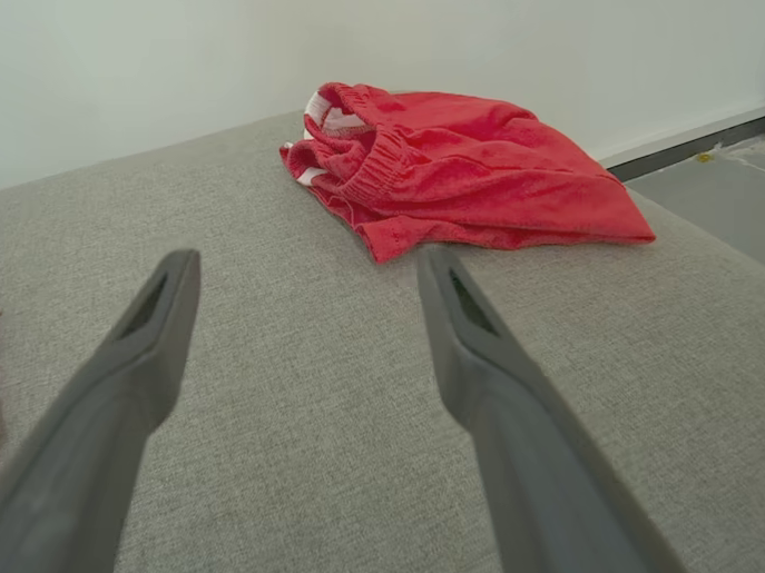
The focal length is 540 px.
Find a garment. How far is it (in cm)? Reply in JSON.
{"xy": [433, 166], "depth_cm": 26.1}
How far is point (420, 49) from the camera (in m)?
0.67
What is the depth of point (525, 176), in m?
0.27
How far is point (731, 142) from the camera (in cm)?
96.4
